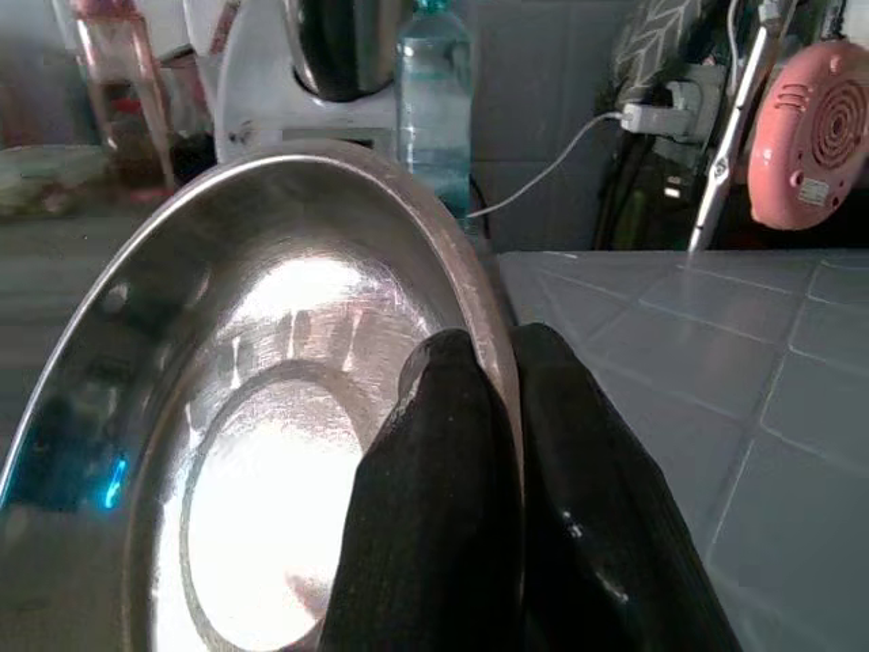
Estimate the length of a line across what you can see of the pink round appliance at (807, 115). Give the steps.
Actual size ~ 14.8 cm
Opposite edges: (807, 46), (807, 228)
Size in the image = 228 - 46 = 182 px
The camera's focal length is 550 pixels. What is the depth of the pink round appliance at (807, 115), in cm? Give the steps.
Distance from the camera = focal length * actual size / size in the image = 550 * 14.8 / 182 = 44.7 cm
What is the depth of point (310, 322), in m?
0.16
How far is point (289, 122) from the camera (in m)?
0.61
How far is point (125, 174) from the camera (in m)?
0.71
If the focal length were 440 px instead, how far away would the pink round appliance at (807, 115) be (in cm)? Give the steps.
Distance from the camera = focal length * actual size / size in the image = 440 * 14.8 / 182 = 35.8 cm
